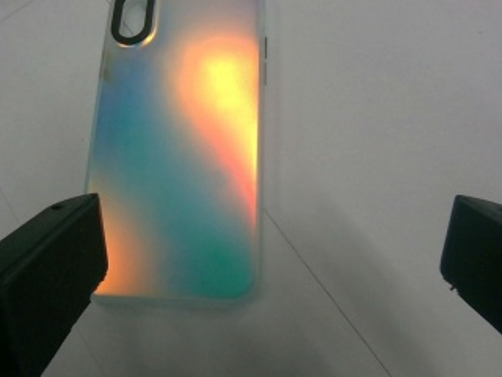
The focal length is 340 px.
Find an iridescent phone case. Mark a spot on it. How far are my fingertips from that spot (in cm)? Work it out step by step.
Where the fingertips would meet: at (268, 208), depth: about 11.2 cm
Iridescent phone case: at (173, 175), depth: about 15.0 cm
Forward = object depth - fingertip depth = 15.0 - 11.2 = 3.8 cm
Right of the fingertips: about -3.9 cm
Down from the fingertips: about -1.2 cm
Distance = sqrt(forward^2 + right^2 + down^2) = sqrt(3.8^2 + (-3.9)^2 + (-1.2)^2) = 5.6 cm
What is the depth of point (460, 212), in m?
0.081
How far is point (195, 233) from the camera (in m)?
0.144
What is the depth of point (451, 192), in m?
0.139
